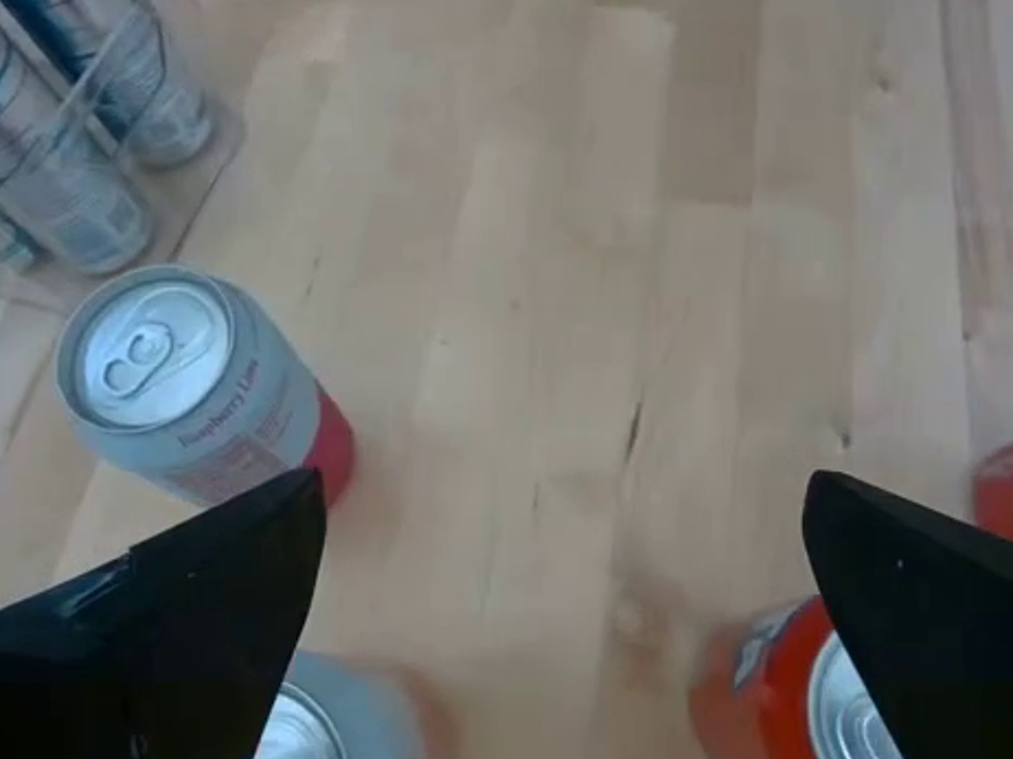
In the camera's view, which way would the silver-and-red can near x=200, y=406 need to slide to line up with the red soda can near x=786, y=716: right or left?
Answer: right
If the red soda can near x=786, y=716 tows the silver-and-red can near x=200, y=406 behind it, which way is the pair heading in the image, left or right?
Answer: right
